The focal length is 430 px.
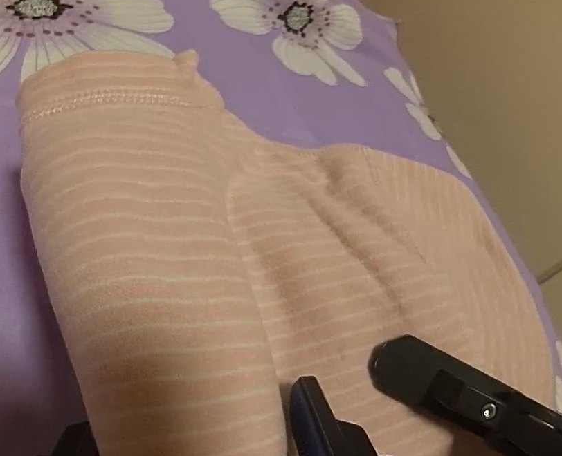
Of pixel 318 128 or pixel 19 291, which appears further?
pixel 318 128

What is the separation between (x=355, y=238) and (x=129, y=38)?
246 millimetres

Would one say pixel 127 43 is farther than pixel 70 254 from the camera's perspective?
Yes

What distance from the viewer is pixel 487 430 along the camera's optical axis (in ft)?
0.359

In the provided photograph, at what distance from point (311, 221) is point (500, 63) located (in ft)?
3.239

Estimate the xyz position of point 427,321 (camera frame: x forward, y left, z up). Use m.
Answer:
(0.139, -0.051, -0.031)

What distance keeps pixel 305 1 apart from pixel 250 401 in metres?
0.517

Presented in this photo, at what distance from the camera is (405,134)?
19.68 inches

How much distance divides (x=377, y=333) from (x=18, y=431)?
0.122 meters

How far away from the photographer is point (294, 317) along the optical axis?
0.425 feet

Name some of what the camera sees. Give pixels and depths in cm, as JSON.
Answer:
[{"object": "pink striped garment", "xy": [165, 248], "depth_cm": 9.8}]

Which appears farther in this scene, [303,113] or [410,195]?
[303,113]

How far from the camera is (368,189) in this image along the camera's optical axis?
0.558 feet

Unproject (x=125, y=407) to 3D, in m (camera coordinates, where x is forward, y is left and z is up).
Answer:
(0.077, 0.031, -0.036)

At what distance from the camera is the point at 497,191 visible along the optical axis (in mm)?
902

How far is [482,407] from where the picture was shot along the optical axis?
0.363 ft

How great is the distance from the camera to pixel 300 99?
1.256 feet

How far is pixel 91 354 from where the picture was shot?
81 mm
